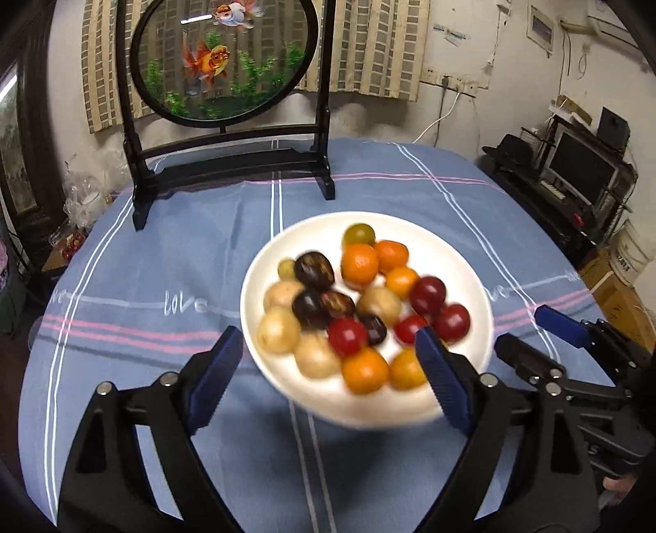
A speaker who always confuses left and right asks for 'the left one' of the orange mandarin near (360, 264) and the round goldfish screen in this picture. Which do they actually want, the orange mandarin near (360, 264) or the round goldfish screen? the orange mandarin
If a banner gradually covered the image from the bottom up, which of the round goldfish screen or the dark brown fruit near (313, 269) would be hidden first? the dark brown fruit
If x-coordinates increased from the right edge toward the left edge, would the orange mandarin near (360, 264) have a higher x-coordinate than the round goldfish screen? no
